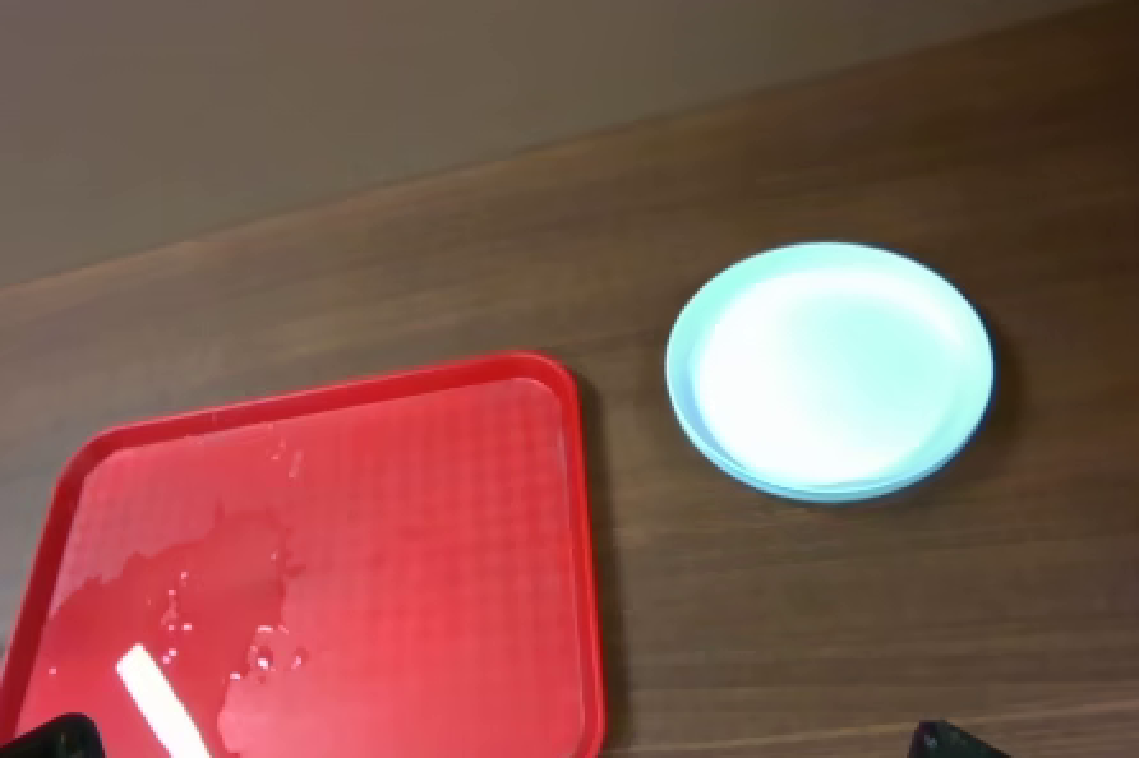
**Question:** If you put the white plate located at (831, 350) next to the red tray located at (310, 618) on a table, which would be longer? Return JSON.
**Answer:** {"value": "red tray"}

**Question:** which way does the red tray located at (310, 618) need to move to get to the white plate located at (831, 350)? left or right? Return JSON.
**Answer:** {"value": "right"}

**Question:** For the red tray located at (310, 618) to reach the white plate located at (831, 350), which vertical direction in the image does it need to move? Return JSON.
**Answer:** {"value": "up"}

